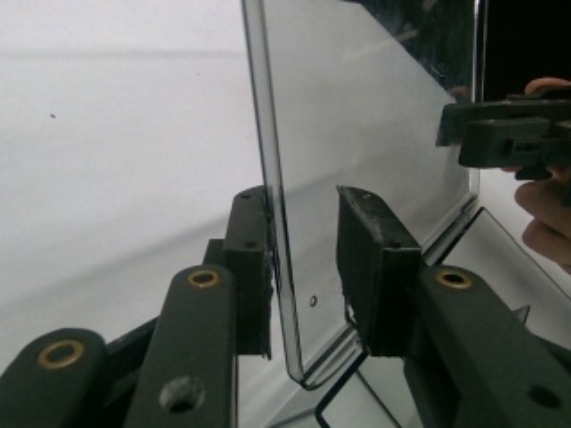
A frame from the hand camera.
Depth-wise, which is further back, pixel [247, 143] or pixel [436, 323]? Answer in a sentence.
I think pixel [247, 143].
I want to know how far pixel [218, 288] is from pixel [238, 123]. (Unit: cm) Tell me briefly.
Estimated: 17.0 centimeters.
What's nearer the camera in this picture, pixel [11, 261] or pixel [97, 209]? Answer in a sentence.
Pixel [11, 261] is nearer the lens.
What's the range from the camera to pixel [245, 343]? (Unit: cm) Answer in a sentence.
Its depth is about 8.0 centimeters.
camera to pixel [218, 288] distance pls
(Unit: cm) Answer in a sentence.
It's roughly 6.8 centimeters from the lens.
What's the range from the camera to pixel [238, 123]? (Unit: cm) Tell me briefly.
Approximately 22.5 centimeters.
